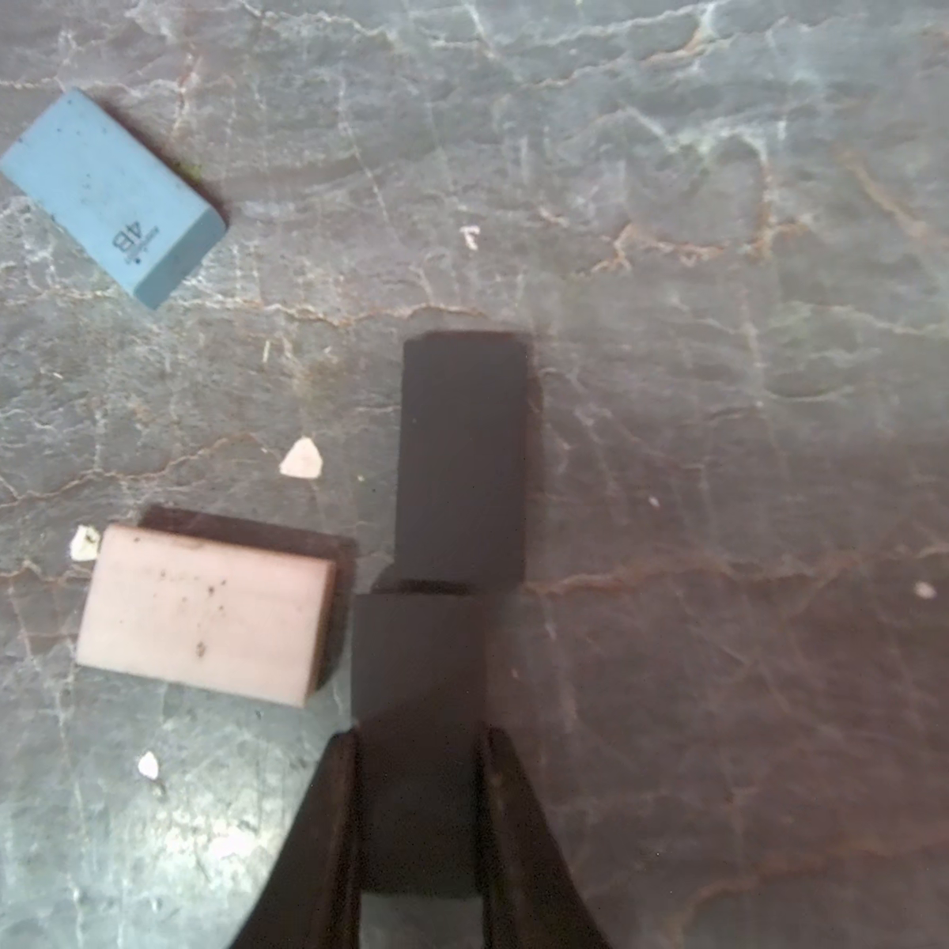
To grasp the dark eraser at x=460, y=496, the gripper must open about 24 millimeters.
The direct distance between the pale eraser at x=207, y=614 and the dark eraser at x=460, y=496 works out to 51 millimeters.
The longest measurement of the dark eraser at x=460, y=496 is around 46 millimeters.
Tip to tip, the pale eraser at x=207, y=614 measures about 45 millimeters.
